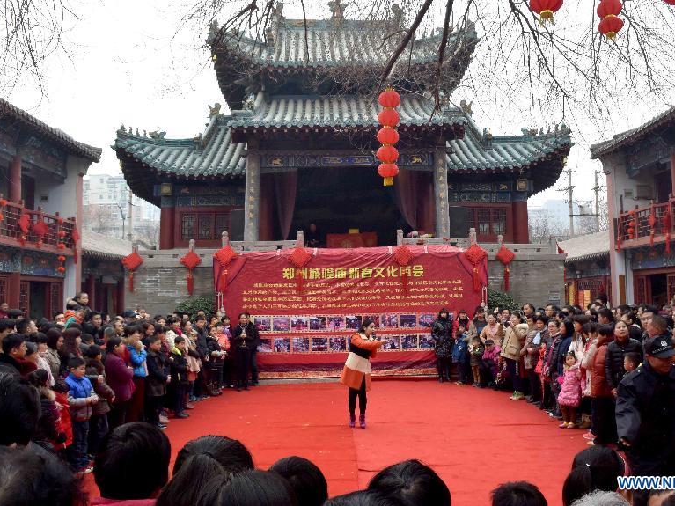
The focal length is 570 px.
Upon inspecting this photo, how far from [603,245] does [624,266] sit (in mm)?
5368

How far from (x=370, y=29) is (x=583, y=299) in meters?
18.6

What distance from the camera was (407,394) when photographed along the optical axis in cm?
987

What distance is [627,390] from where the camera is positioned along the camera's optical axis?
3.90 m

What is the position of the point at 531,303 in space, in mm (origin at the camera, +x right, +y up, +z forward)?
(4444, -1150, 12959)

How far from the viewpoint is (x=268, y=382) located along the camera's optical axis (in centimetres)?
1159

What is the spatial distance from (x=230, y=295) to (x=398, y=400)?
4.51m

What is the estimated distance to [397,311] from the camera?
11.9 meters

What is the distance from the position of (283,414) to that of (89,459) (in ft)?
9.75

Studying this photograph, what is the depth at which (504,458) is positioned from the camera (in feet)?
18.9

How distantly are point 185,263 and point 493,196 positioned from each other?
910cm

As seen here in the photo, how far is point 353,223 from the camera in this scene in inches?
710

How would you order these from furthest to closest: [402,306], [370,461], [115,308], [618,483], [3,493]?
1. [115,308]
2. [402,306]
3. [370,461]
4. [618,483]
5. [3,493]

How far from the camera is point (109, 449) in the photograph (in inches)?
75.5

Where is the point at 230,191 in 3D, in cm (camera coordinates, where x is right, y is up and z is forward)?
(-313, 180, 1684)

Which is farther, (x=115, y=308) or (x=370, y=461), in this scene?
(x=115, y=308)

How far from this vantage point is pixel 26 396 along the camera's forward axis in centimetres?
216

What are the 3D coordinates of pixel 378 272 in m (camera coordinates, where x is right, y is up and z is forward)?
(0.87, -0.41, 11.97)

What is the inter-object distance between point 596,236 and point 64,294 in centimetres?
2112

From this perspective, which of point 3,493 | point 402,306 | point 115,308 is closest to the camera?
point 3,493

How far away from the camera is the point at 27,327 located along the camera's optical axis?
6.05 meters

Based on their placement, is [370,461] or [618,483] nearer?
[618,483]

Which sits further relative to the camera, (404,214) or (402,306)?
(404,214)
